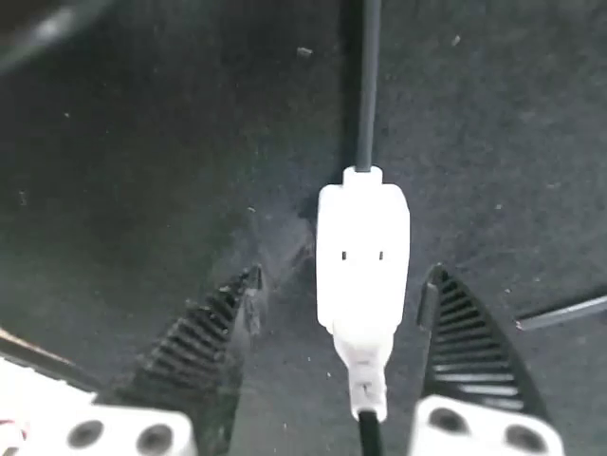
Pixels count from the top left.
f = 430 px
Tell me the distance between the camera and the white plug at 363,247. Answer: about 13cm
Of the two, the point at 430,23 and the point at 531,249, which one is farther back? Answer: the point at 531,249
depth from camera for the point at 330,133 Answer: about 14cm
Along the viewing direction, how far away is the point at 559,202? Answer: about 15cm
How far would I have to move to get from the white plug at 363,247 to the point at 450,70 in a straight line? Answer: about 6cm
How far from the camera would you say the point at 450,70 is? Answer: about 13cm
